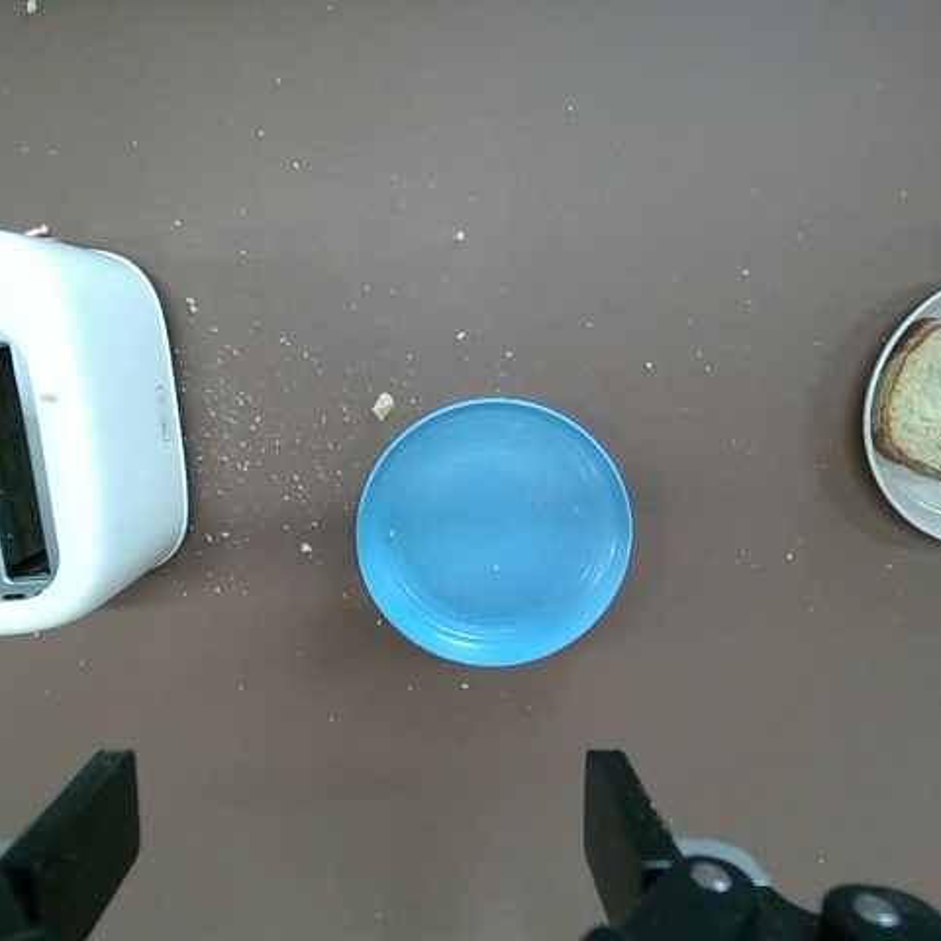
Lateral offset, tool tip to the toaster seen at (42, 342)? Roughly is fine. Left 18 cm.
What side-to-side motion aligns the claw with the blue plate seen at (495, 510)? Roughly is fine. Right 7 cm.
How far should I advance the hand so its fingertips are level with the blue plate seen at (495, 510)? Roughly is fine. 40 cm.
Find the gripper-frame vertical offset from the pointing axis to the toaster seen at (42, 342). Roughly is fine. Up 11 cm.
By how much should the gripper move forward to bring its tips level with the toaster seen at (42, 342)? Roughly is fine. 24 cm.
